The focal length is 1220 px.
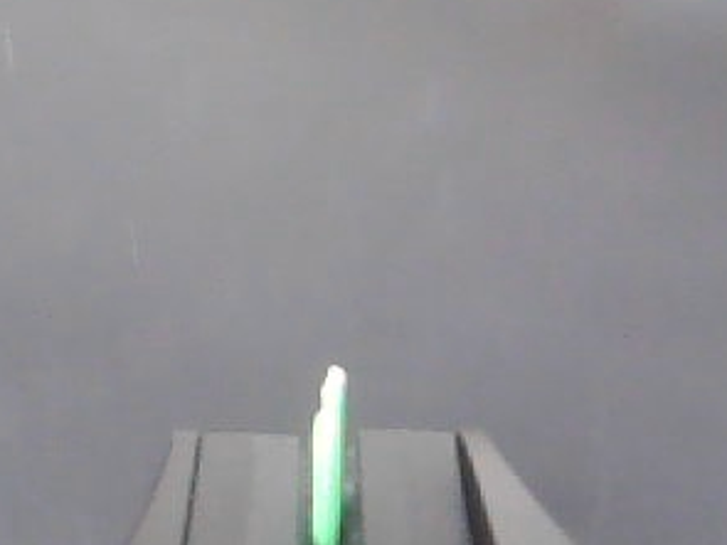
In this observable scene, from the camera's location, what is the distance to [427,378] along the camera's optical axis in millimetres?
289

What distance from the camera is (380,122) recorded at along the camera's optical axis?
0.35m

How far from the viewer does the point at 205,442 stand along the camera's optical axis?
0.12m

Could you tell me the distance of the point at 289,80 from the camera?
1.197 feet

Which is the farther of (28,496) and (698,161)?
(698,161)

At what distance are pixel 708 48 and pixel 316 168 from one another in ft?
0.40

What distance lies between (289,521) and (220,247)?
22.2cm

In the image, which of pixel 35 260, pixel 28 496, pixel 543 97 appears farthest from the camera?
pixel 543 97

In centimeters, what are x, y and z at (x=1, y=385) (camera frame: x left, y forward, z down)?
(8.8, 29.6, 2.8)

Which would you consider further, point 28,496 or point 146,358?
point 146,358

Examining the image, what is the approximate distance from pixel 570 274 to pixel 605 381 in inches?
1.28

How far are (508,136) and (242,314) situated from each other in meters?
0.09

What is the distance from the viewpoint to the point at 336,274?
12.30 inches

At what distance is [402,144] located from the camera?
0.34 metres

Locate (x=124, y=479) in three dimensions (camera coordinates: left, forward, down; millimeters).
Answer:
(54, 277, 47)

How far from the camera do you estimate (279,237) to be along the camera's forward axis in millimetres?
323

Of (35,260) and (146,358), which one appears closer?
(146,358)

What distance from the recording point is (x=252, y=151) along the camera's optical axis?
346 millimetres

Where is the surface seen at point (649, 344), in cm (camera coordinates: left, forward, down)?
(-6.7, 29.2, 1.7)

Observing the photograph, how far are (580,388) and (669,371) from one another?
0.02 m

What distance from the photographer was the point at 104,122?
0.36 meters

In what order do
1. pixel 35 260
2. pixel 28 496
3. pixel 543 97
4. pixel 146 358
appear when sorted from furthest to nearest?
pixel 543 97 → pixel 35 260 → pixel 146 358 → pixel 28 496

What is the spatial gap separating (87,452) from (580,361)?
117mm
